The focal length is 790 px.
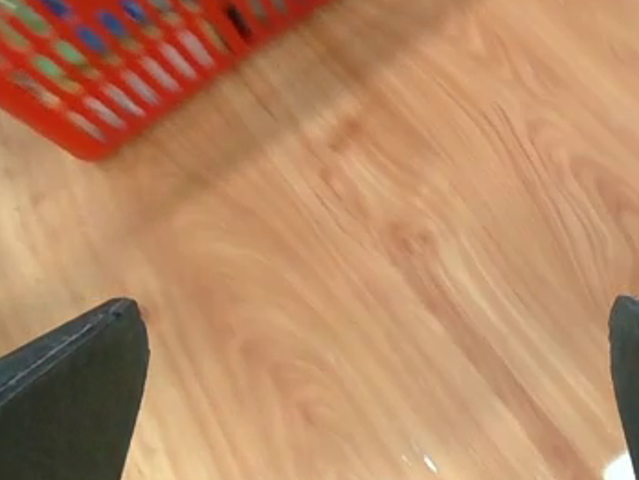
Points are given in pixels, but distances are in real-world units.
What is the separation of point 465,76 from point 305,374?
208 millimetres

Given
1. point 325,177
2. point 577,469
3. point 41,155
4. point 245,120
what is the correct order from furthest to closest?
point 41,155, point 245,120, point 325,177, point 577,469

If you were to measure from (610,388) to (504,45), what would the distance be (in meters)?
0.23

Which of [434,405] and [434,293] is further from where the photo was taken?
[434,293]

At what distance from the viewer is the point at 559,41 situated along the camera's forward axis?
47.5 cm

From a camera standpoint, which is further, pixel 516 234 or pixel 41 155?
pixel 41 155

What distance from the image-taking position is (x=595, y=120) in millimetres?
443

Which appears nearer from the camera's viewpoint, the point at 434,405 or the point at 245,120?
the point at 434,405

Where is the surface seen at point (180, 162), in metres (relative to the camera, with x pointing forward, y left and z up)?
(0.527, 0.090, 0.051)

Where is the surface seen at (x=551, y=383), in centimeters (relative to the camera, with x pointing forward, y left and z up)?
(38.8, -11.7, -7.2)

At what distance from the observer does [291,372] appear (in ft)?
1.43

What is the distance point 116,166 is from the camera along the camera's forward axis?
54.3cm

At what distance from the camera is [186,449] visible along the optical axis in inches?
17.18

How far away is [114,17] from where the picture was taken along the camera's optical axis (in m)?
0.45

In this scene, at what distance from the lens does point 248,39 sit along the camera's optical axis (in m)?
0.53

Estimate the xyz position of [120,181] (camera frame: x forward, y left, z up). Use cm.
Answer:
(53.6, 13.1, 3.9)

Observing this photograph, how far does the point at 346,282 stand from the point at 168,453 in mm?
135

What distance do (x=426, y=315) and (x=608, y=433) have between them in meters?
0.11

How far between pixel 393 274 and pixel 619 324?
30.3cm

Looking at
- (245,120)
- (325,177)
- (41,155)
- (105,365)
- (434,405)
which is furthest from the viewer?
(41,155)

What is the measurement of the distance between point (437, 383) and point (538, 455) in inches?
2.45

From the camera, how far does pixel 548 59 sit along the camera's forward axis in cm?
47.2

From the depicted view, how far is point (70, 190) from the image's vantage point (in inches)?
21.54
